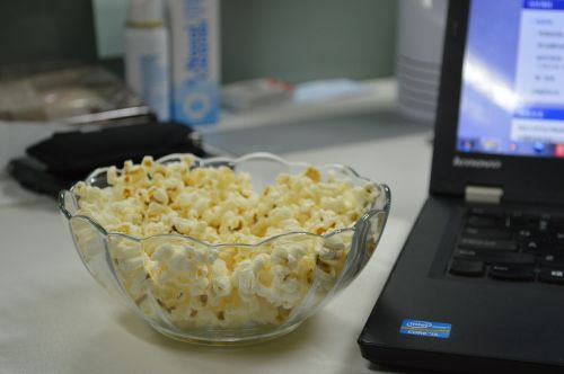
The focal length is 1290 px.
Q: what length is the scalloped glass bowl rim
Say it as you would aloud.
A: seventeen centimetres
Q: How far off is the glass bowl at x=244, y=286 from the intel core i5 sticker at x=425, y=329? Say it as you would aloud.
A: eight centimetres
Q: Work out how far the glass bowl is from the camera's viewpoint. Say it as you would aloud.
A: fifty-four centimetres
Q: Is it the scalloped glass bowl rim or the intel core i5 sticker that's closer to the camera?
A: the intel core i5 sticker
Q: I'd like the real length of the intel core i5 sticker, please. Say it as you would aloud.
A: two centimetres
